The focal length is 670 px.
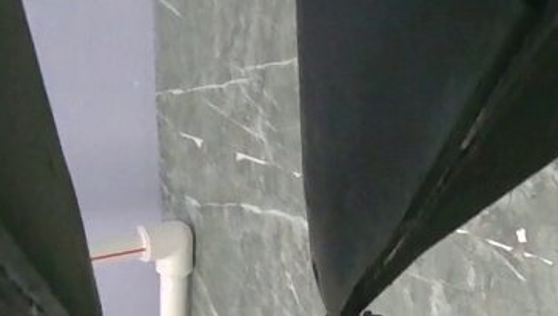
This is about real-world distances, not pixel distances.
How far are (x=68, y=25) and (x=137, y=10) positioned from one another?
0.063 meters

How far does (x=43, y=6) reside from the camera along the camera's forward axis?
0.630 m

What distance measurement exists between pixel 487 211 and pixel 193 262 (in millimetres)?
376

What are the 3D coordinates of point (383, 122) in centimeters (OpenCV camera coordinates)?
(1.2, -0.4, 7.4)

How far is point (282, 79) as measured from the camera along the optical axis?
48.5 cm

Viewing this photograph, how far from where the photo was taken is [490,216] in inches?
12.86

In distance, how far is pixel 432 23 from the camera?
0.061 meters

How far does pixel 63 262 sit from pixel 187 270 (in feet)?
1.890

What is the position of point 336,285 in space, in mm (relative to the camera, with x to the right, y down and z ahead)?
(9, 20, 101)

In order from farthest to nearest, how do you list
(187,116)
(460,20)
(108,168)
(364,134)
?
1. (108,168)
2. (187,116)
3. (364,134)
4. (460,20)

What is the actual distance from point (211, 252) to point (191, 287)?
6.5 cm

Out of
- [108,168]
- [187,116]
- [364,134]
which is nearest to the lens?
[364,134]

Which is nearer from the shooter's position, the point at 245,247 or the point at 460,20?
the point at 460,20

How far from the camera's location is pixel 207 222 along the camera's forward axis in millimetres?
615

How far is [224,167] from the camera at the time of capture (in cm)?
57.6

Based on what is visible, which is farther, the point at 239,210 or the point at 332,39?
the point at 239,210

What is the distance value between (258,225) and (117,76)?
0.227m

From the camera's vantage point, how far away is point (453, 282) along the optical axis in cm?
35.2

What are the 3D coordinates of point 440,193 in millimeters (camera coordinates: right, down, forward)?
(17, 4, 70)

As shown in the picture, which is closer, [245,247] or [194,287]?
[245,247]

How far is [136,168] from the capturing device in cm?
69.2

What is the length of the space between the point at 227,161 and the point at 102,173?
16.6cm

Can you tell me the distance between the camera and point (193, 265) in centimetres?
64.7
